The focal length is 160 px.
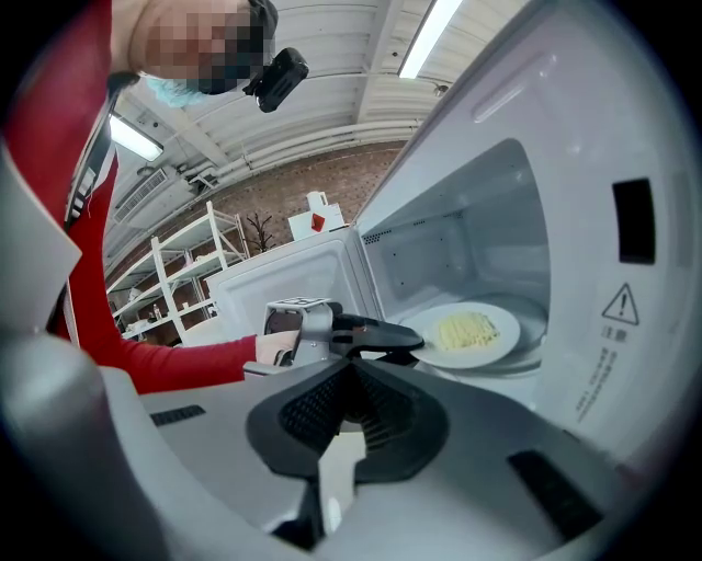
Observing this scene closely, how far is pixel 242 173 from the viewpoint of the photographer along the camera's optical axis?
175.1 cm

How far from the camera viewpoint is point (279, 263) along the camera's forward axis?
0.296 m

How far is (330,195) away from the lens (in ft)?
7.065

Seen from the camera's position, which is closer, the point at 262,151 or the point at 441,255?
the point at 441,255

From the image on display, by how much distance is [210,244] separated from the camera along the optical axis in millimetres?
1774

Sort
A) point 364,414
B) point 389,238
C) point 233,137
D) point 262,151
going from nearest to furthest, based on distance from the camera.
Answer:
point 364,414
point 389,238
point 233,137
point 262,151

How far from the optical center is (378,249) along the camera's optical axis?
0.979 feet

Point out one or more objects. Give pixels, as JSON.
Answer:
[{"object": "plate", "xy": [487, 342]}, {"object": "noodles", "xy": [467, 327]}]

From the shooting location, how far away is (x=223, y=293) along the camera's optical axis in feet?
0.956

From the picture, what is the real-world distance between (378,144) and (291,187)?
5.031 ft

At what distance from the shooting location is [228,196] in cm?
194.6

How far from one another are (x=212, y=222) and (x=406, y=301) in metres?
1.896

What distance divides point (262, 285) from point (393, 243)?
0.263 metres

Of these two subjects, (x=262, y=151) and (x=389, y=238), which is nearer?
(x=389, y=238)

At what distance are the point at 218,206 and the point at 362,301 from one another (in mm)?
2716

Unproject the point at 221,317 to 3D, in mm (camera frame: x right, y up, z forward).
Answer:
(-273, -94, 292)

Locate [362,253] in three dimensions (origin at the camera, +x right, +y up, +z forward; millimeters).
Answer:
(24, 36, 304)

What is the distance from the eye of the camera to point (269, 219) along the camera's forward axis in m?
2.048
